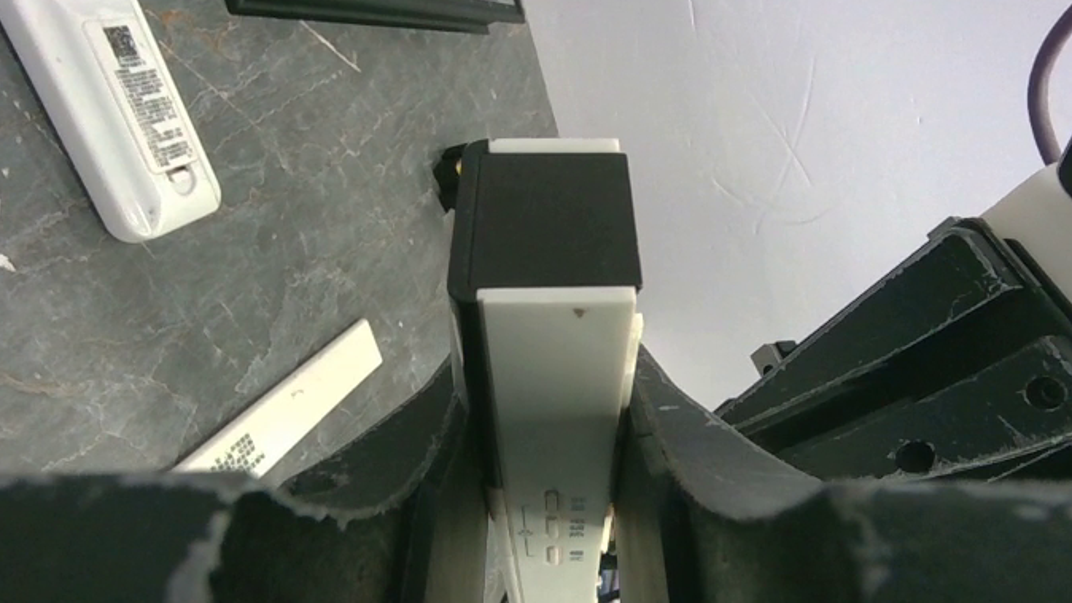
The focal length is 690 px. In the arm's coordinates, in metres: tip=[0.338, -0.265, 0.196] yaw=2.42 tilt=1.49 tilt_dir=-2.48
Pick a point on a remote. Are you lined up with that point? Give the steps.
Remote: at (552, 400)
Where the gripper would land if it went straight down: (16, 433)
Offset right in the image ≈ -0.041 m (measured in the arm's xy plane; from this camera angle, the point appears right of the landing spot)
Offset up in the image ≈ -0.025 m (measured in the arm's xy plane; from this camera angle, the point appears above the landing spot)
Image right, in the arm's axes = (cos(yaw), sin(yaw)) = (cos(2.42), sin(2.42)) = (-0.751, 0.661)
Image up, in the arm's axes = (-sin(yaw), cos(yaw)) = (-0.661, -0.751)
Move = offset right * image right + offset up * image up = -0.041 * (-0.751, 0.661) + (-0.025) * (-0.661, -0.751) = (0.047, -0.008) m
Goal = tip + move = (0.338, -0.265) + (0.047, -0.008) = (0.385, -0.273) m
Length of the move = sqrt(0.047^2 + (-0.008)^2) = 0.048 m
Lined up (within 0.02 m)? 0.048 >= 0.02, so no
